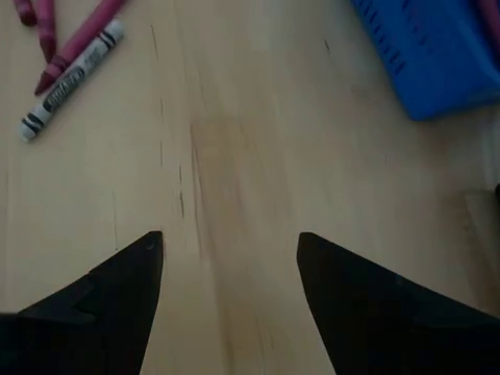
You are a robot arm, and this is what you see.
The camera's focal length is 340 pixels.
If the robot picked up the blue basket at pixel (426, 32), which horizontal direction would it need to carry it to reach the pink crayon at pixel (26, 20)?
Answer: left
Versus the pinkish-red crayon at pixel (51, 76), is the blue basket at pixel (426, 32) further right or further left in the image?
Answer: right
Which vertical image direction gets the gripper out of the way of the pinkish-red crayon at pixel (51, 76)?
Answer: down
